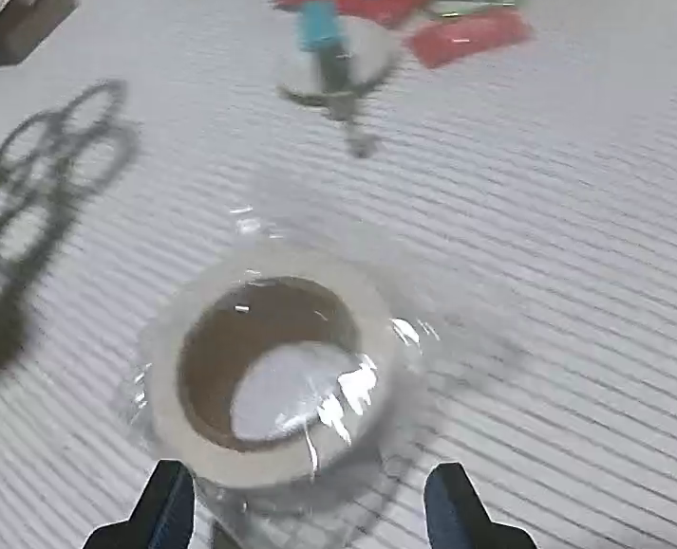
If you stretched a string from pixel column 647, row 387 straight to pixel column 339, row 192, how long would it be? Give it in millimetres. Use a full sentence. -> distance from pixel column 647, row 387 to pixel column 339, row 192 is roughly 113 mm
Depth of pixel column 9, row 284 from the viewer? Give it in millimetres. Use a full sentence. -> The distance between the lens and pixel column 9, row 284 is 215 mm.
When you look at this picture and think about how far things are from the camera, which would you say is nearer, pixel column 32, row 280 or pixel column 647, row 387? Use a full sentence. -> Looking at pixel column 32, row 280 and pixel column 647, row 387, what sits nearer the lens is pixel column 647, row 387.
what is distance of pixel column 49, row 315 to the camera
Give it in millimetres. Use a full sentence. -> The distance between the lens and pixel column 49, row 315 is 199 mm.
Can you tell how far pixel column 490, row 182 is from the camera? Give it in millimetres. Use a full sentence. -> The camera sees pixel column 490, row 182 at a depth of 180 mm.
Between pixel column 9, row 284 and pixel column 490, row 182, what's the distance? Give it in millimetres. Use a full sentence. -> The estimated distance from pixel column 490, row 182 to pixel column 9, row 284 is 190 mm.
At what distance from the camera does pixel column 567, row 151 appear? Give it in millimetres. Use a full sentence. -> Pixel column 567, row 151 sits 179 mm from the camera.
